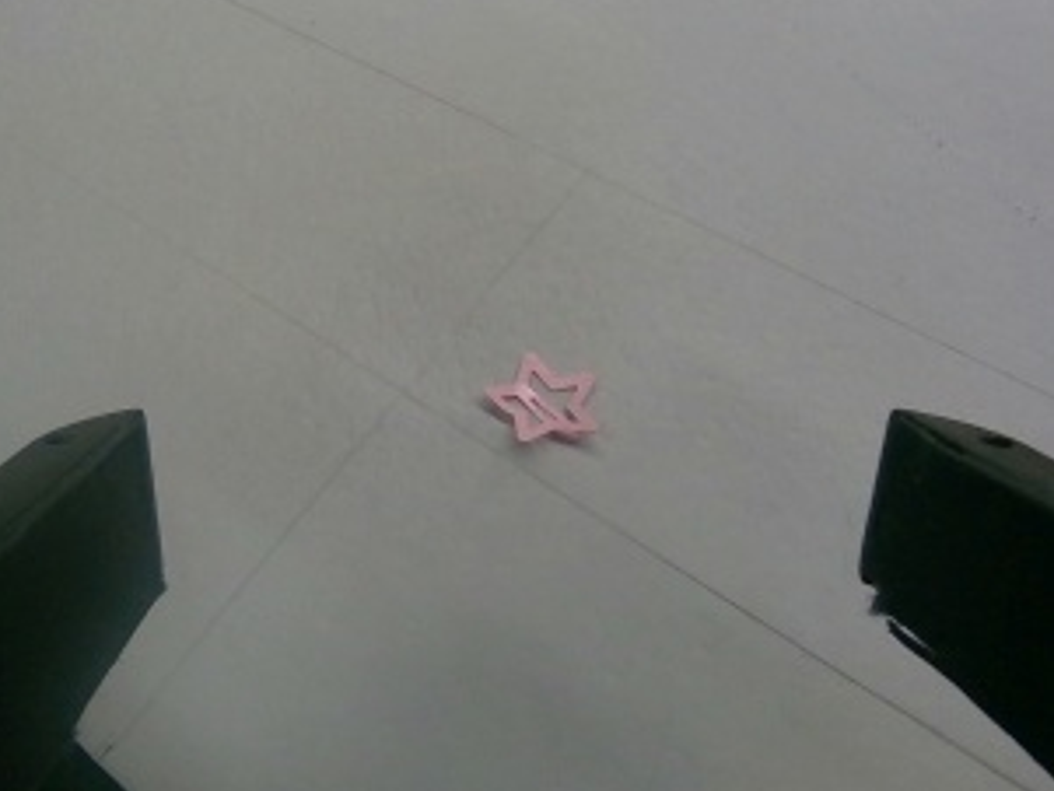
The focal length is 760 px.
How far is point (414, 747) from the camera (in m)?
0.163
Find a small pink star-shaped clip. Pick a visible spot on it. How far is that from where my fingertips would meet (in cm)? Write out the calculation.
Where the fingertips would meet: at (500, 439), depth: about 11.2 cm
Small pink star-shaped clip: at (541, 421), depth: about 19.6 cm
Forward = object depth - fingertip depth = 19.6 - 11.2 = 8.4 cm
Right of the fingertips: about 1.7 cm
Down from the fingertips: about 0.0 cm
Straight-line distance = sqrt(forward^2 + right^2 + down^2) = sqrt(8.4^2 + 1.7^2 + 0.0^2) = 8.6 cm
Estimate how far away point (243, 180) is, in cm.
23.7
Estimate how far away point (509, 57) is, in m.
0.257
